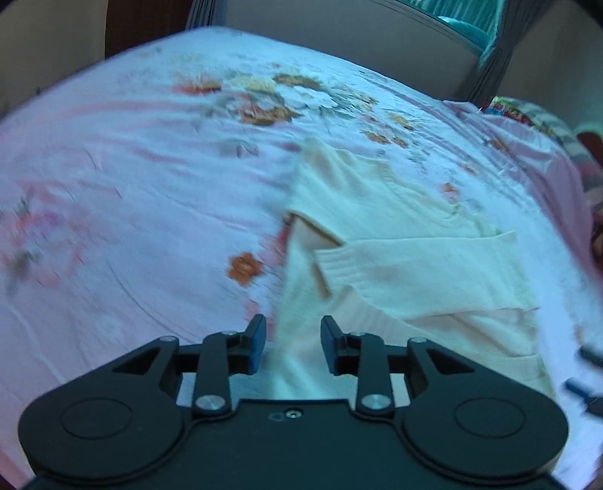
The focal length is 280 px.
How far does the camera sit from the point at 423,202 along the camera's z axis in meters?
0.379

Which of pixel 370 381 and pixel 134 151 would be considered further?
pixel 134 151

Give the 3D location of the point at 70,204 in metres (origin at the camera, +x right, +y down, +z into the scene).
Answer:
(-0.238, -0.054, 0.225)

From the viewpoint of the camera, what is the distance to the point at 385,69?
1485 mm

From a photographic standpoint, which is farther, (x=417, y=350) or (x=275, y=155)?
(x=275, y=155)

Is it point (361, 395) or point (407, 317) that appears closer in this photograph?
point (361, 395)

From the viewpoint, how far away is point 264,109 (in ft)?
1.422

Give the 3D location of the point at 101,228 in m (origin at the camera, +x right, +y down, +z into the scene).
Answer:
(-0.183, -0.026, 0.220)

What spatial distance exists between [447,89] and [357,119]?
1.614 meters

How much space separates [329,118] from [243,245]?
0.344m

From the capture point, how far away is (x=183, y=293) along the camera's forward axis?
205 millimetres

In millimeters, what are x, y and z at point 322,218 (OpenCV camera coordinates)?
(27, -36, 274)

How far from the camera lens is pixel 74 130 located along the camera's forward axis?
294 millimetres

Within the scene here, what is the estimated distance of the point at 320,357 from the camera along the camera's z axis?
198 mm

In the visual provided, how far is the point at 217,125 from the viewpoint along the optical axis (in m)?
0.369

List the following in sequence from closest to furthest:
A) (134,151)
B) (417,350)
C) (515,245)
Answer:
(417,350), (134,151), (515,245)

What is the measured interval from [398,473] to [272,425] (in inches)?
1.15

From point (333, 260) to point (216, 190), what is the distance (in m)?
0.146

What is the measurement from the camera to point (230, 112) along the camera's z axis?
405 mm

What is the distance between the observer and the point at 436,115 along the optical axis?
0.765m

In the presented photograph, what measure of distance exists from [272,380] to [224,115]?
387 mm

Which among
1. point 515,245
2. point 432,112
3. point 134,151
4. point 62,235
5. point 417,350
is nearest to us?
point 417,350

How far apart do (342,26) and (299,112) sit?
1514 mm
